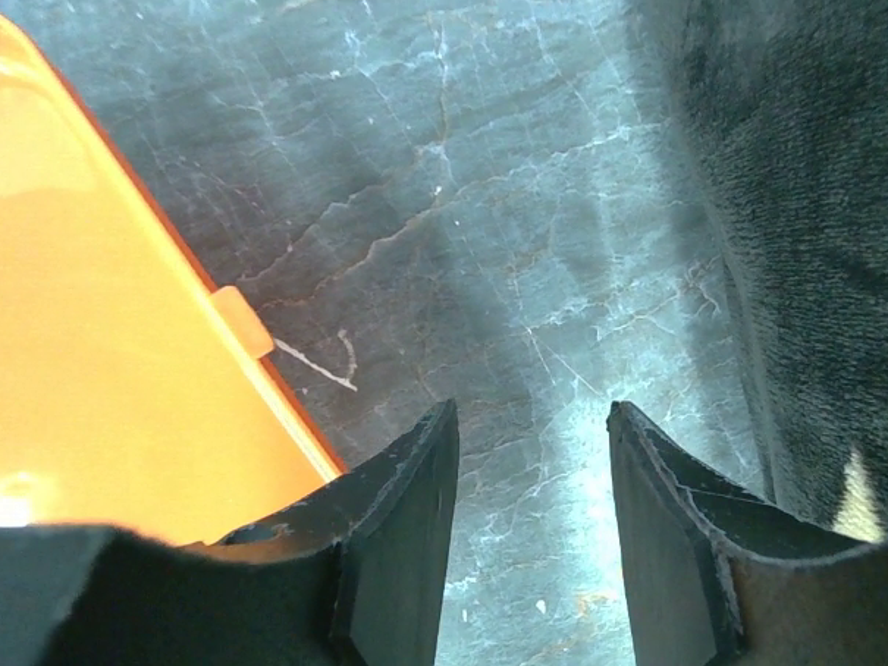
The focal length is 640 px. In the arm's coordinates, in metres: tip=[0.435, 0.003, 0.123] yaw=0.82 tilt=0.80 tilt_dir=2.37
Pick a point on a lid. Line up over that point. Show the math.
Lid: at (113, 412)
Where the gripper would land: (531, 360)
Error right in the picture ≈ -0.121 m
Error up in the picture ≈ -0.006 m
Picture right, in the arm's axes = (cos(yaw), sin(yaw)) = (cos(0.82), sin(0.82)) = (0.682, 0.731)
Picture up, in the arm's axes = (-sin(yaw), cos(yaw)) = (-0.731, 0.682)
Move = error right · picture right + error up · picture up = -0.121 · (0.682, 0.731) + (-0.006) · (-0.731, 0.682) = (-0.078, -0.093) m
New position = tip + move = (0.435, 0.003) + (-0.078, -0.093) = (0.357, -0.090) m
Distance to move = √((-0.078)² + (-0.093)²) = 0.121 m
Already lined up (within 0.02 m)? 0.121 ≥ 0.02, so no
